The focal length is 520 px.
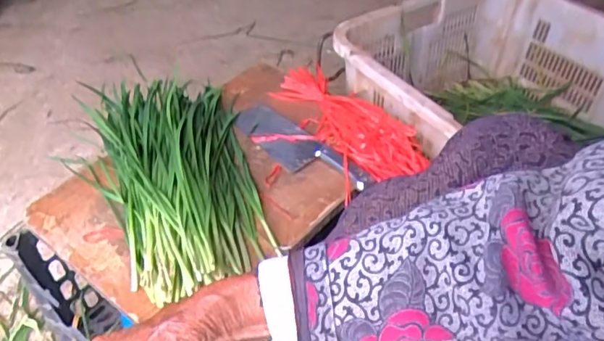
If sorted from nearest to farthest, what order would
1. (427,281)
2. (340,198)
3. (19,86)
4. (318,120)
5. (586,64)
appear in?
(427,281) → (340,198) → (318,120) → (586,64) → (19,86)

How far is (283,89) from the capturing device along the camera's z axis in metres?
0.952

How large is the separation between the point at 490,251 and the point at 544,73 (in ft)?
3.150

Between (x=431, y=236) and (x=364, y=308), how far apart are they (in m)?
0.068

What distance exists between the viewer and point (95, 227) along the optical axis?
28.67 inches

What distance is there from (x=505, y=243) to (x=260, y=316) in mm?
173

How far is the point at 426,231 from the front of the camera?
359 millimetres

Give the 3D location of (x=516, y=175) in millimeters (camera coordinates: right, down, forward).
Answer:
(149, 3, 361)

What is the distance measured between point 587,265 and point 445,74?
99.6 cm

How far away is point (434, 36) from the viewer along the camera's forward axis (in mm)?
1151

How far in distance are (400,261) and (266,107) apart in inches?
24.32

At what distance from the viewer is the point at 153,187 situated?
68.7 cm

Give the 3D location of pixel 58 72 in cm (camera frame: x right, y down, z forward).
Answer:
(-77.6, -31.0, 165.5)

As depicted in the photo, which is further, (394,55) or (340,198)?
(394,55)

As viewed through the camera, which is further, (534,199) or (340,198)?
(340,198)

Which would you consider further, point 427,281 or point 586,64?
point 586,64

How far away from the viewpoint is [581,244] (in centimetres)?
28.4

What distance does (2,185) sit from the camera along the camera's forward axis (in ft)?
4.087

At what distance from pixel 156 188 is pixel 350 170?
0.917 feet

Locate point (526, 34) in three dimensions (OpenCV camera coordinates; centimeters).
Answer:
(49.7, -30.0, 114.9)

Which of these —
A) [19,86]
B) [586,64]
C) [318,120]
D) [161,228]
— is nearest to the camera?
[161,228]

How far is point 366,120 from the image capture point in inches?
33.06

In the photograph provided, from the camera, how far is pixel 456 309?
345 millimetres
